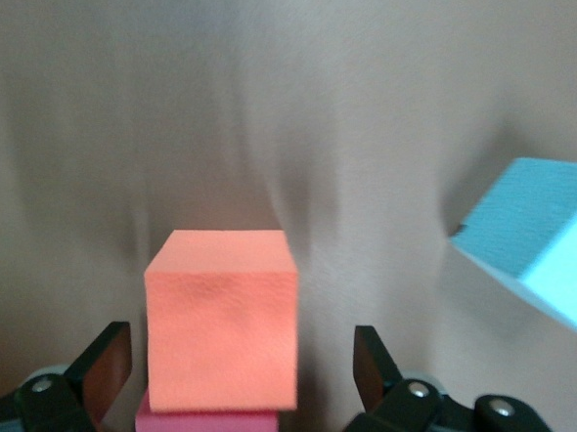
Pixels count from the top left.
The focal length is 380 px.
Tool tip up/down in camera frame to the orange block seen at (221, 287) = Up.
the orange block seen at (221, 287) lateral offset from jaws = 7 millimeters left.
